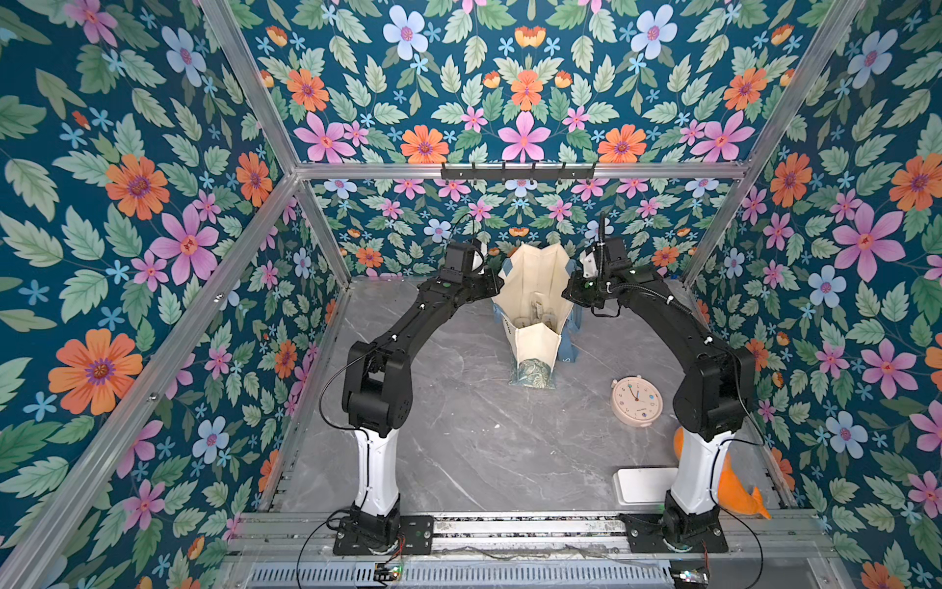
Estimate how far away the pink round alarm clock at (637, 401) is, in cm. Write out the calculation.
Actual size ≈ 13.3 cm
Opposite edges: (637, 376), (637, 426)
Apparent size = 426 − 376 = 50 px
Focal length ≈ 360 px
Distance = focal length × actual size / apparent size = 360 × 13.3 / 50 = 95.8 cm
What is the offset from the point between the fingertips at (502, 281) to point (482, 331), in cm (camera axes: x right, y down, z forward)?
-5.9, 13.9, 14.8
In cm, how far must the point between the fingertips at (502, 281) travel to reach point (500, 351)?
22.2
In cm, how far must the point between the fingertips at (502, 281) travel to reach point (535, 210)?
27.0
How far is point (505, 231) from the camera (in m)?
1.13
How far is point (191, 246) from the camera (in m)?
0.67
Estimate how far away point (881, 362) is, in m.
0.65
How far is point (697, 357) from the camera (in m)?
0.53
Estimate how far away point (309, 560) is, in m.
0.73
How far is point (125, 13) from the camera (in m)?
0.55
